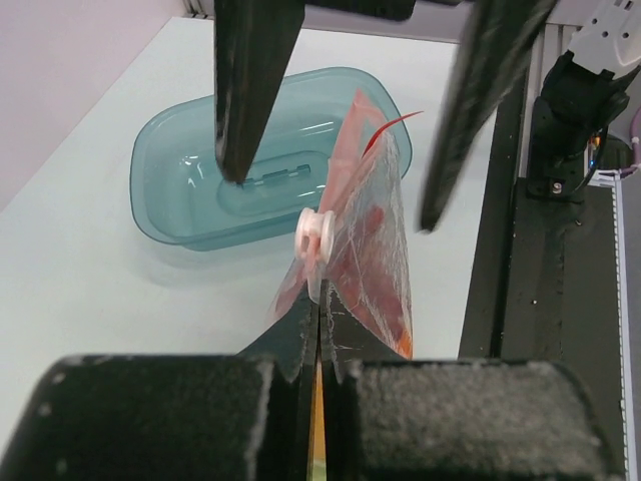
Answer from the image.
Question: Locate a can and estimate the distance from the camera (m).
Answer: no can in this image

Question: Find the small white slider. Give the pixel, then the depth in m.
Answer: <318, 232>, 0.126 metres

